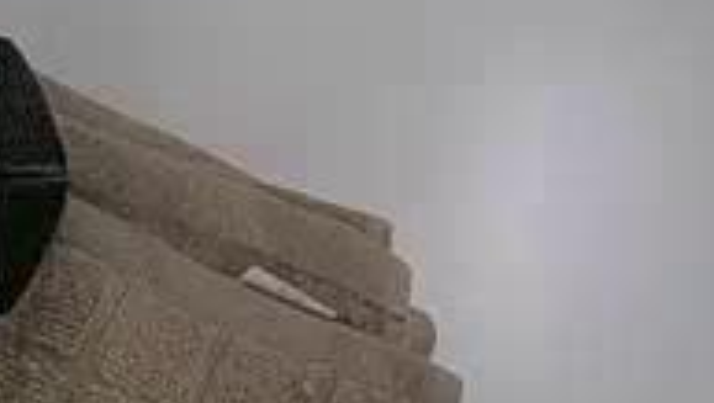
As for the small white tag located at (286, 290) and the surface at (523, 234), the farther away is the surface at (523, 234).
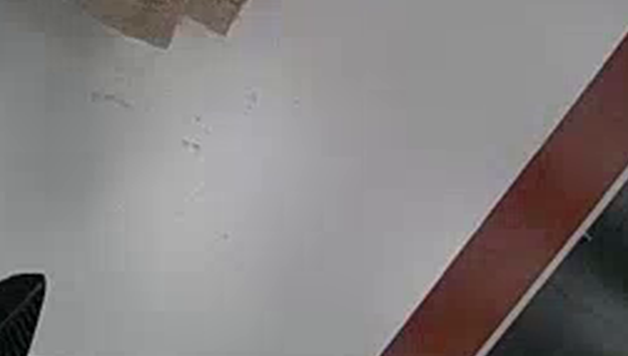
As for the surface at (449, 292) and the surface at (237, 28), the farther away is the surface at (449, 292).
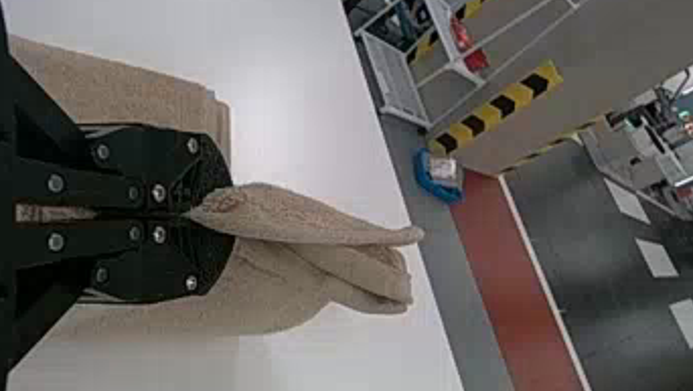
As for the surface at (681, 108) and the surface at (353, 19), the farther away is the surface at (681, 108).
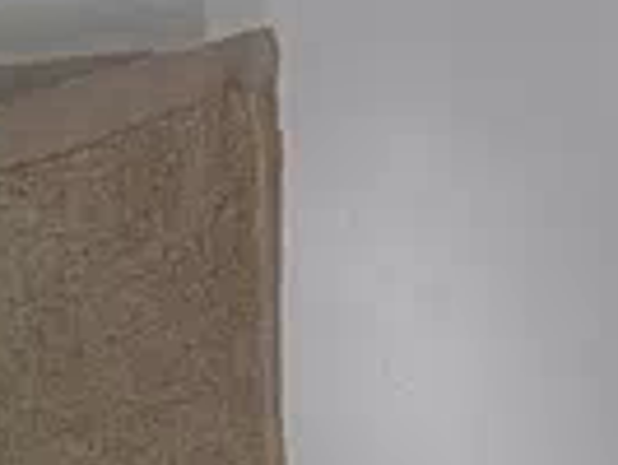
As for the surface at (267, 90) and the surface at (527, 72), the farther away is the surface at (527, 72).
